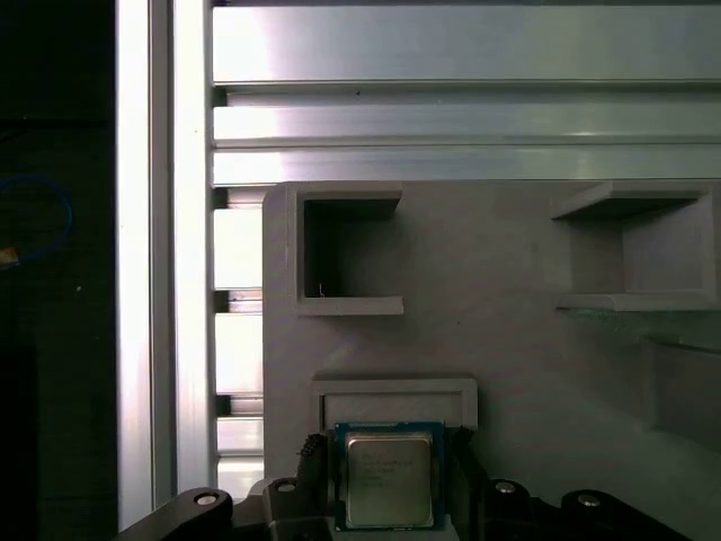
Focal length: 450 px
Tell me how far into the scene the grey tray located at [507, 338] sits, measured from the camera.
166 mm.
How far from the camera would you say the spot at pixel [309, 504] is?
99 mm.
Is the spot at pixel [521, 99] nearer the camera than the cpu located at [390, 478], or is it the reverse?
The cpu located at [390, 478].
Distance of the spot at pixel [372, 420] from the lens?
156 mm.
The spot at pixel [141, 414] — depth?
170 mm.
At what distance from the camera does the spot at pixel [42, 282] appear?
1016 mm.
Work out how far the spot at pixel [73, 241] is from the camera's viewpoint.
1021 mm.
